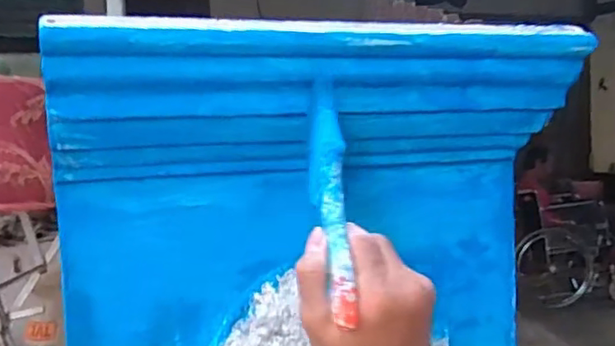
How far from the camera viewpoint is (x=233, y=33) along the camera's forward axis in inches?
18.35

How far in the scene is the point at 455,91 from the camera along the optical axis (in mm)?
541

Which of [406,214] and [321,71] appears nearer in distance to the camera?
[321,71]

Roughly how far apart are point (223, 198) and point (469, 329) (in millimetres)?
275

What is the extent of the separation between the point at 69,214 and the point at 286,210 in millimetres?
179

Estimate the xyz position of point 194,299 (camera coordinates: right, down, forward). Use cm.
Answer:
(-9.7, 10.9, 52.1)

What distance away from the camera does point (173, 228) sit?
20.20 inches

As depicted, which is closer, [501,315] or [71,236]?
[71,236]

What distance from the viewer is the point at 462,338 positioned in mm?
597

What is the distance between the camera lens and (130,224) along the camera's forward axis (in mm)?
501

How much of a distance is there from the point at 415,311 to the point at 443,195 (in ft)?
0.84

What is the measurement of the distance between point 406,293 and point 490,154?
0.949 feet

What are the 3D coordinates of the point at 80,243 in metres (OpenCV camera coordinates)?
(-0.184, 0.057, 0.486)

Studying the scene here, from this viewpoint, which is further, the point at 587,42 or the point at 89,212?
the point at 587,42

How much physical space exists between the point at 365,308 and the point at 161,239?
0.758 ft

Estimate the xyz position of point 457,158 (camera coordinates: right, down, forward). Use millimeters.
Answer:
(146, -14, 589)

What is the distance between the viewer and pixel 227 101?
18.83 inches

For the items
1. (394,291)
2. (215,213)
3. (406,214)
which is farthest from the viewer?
(406,214)

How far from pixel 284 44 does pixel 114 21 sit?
13.0cm

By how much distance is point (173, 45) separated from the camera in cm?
45.4

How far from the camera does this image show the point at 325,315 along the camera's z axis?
1.170 feet

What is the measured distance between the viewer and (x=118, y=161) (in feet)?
1.59

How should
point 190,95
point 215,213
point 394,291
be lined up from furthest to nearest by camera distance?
point 215,213 > point 190,95 > point 394,291
